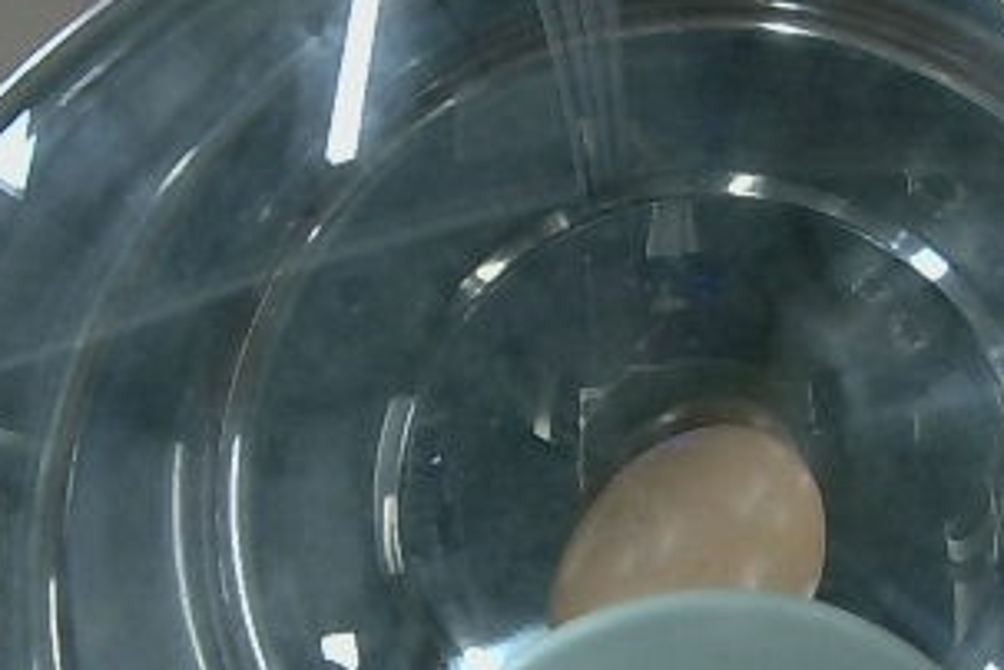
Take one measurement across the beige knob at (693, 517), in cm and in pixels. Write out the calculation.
True size ≈ 4.6 cm
Edge pixels: (579, 530), (819, 503)
Size in the image = √((819 − 579)² + (530 − 503)²) = 242 px
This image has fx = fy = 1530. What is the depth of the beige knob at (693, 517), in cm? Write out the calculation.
Distance from the camera = focal length × true size ÷ size in the image = 1530 × 4.6 ÷ 242 = 29.1 cm
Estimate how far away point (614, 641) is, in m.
0.163
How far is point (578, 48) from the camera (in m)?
0.255
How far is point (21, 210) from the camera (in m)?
0.205
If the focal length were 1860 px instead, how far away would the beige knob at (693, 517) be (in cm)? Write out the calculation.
Distance from the camera = focal length × true size ÷ size in the image = 1860 × 4.6 ÷ 242 = 35.4 cm
